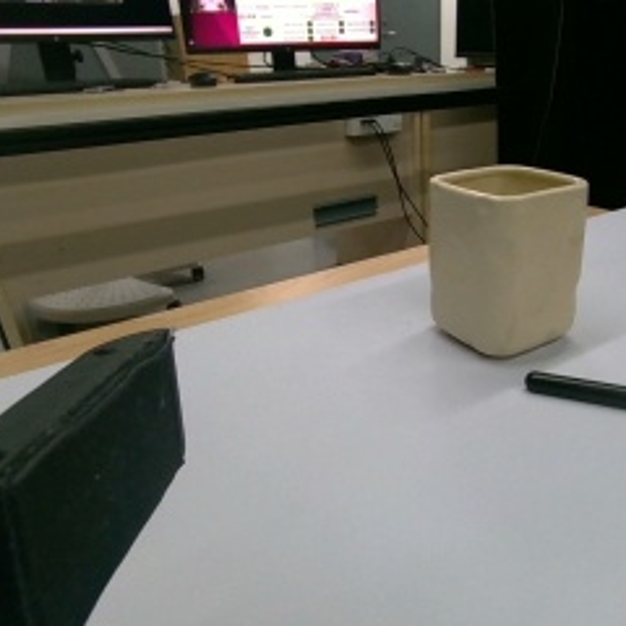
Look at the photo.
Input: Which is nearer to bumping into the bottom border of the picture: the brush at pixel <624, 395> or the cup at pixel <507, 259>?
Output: The brush.
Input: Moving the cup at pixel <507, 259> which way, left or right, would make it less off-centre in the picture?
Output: Left.
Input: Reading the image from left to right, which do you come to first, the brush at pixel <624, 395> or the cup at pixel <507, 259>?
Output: The cup.
